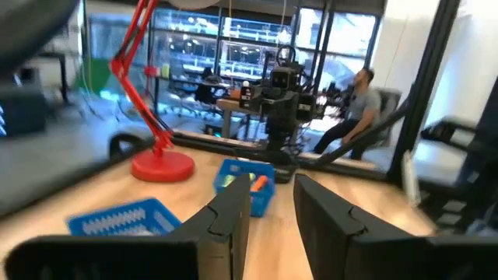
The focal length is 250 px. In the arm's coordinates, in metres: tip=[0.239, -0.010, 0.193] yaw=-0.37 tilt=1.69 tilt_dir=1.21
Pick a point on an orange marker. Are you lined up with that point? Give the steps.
Orange marker: at (260, 183)
Where the gripper would land if lowered vertically: below the image
Error right in the image ≈ 0.023 m
Error up in the image ≈ 0.403 m
Image right, in the arm's axes = (cos(yaw), sin(yaw)) = (cos(-0.37), sin(-0.37)) = (0.932, -0.362)
Image up, in the arm's axes = (-sin(yaw), cos(yaw)) = (0.362, 0.932)
Move = error right × image right + error up × image up = 0.023 × (0.932, -0.362) + 0.403 × (0.362, 0.932) = (0.167, 0.367) m
New position = tip + move = (0.239, -0.010) + (0.167, 0.367) = (0.406, 0.357) m
Length of the move = √(0.167² + 0.367²) = 0.403 m
Lined up (within 0.02 m)? 0.403 ≥ 0.02, so no
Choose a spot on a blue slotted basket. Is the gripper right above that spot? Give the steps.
Blue slotted basket: at (141, 217)
Where the gripper would land if lowered vertically: below the image
Error right in the image ≈ -0.156 m
Error up in the image ≈ 0.226 m
Image right, in the arm's axes = (cos(yaw), sin(yaw)) = (cos(-0.37), sin(-0.37)) = (0.932, -0.362)
Image up, in the arm's axes = (-sin(yaw), cos(yaw)) = (0.362, 0.932)
Move = error right × image right + error up × image up = -0.156 × (0.932, -0.362) + 0.226 × (0.362, 0.932) = (-0.064, 0.267) m
New position = tip + move = (0.239, -0.010) + (-0.064, 0.267) = (0.175, 0.257) m
Length of the move = √((-0.064)² + 0.267²) = 0.275 m
Lined up (within 0.02 m)? 0.275 ≥ 0.02, so no
